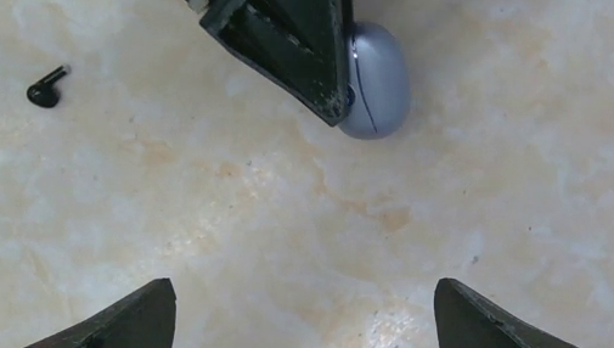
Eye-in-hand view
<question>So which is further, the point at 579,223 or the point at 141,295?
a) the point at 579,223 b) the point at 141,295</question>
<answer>a)</answer>
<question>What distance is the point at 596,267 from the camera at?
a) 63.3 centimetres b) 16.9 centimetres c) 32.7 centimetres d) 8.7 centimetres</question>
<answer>c)</answer>
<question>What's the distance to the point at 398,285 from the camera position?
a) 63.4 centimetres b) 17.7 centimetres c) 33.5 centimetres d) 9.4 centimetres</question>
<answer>c)</answer>
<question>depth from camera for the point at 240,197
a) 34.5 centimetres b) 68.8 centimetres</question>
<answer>a)</answer>
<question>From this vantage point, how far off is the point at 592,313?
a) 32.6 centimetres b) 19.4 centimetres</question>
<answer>a)</answer>
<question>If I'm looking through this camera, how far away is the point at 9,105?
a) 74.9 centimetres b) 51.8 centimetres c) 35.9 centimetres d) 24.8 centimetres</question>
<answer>c)</answer>
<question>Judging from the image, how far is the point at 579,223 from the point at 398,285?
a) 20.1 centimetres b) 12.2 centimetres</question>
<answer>b)</answer>
